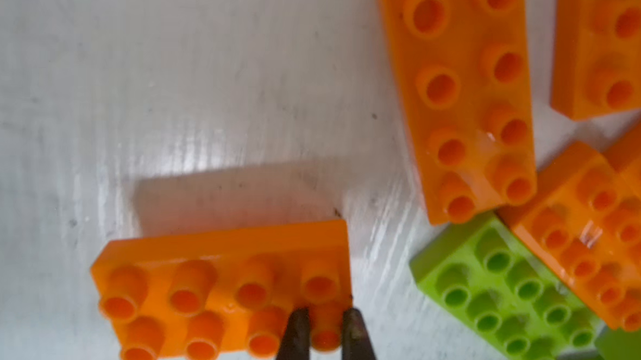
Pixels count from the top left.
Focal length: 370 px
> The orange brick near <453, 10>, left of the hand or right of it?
right
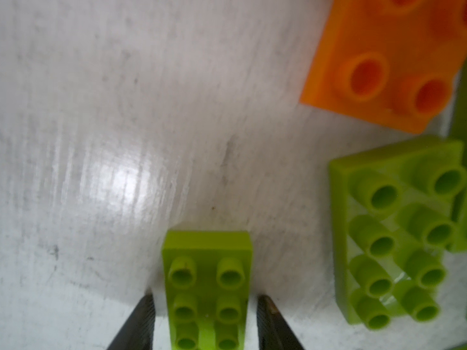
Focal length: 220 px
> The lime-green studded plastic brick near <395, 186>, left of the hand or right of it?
right
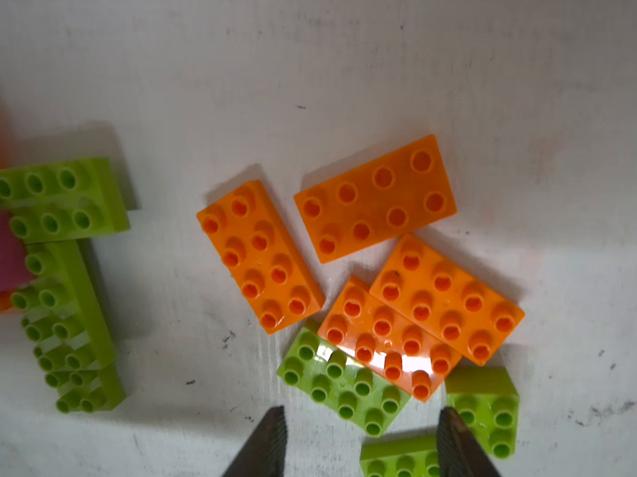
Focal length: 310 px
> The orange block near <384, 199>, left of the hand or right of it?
right
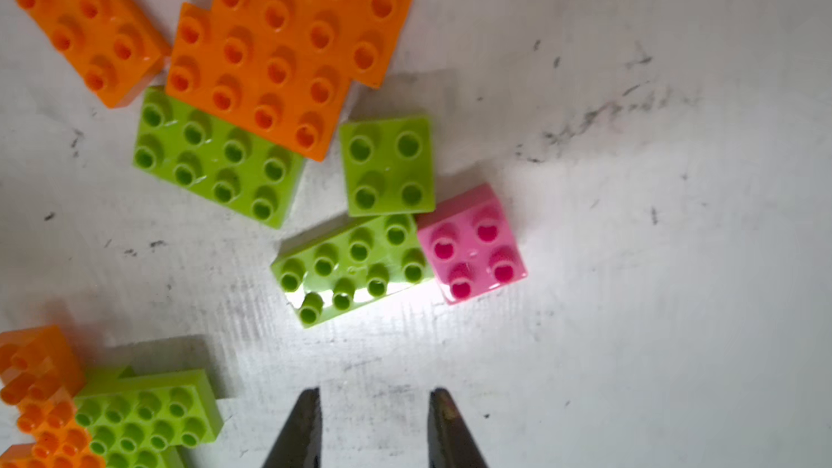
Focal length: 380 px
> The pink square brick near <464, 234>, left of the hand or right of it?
right
